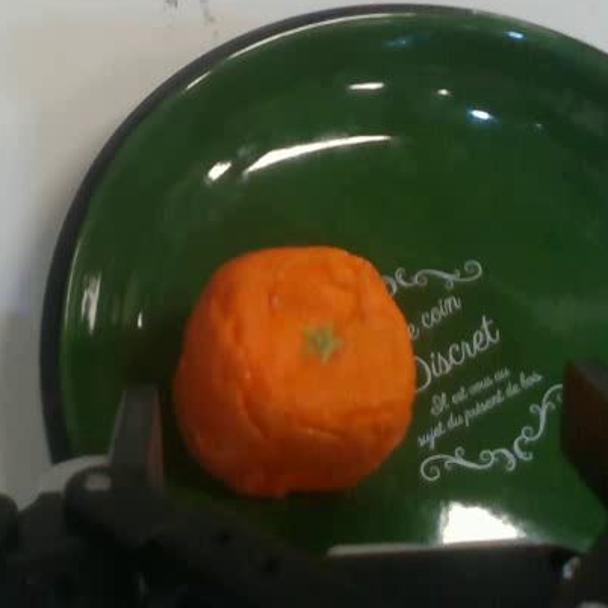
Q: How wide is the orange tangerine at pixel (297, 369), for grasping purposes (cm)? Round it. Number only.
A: 6
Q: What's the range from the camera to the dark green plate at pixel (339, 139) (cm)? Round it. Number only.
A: 29
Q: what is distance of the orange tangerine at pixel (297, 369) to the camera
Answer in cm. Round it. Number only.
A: 22
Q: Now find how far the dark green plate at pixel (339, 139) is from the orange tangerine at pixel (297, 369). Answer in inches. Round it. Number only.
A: 4
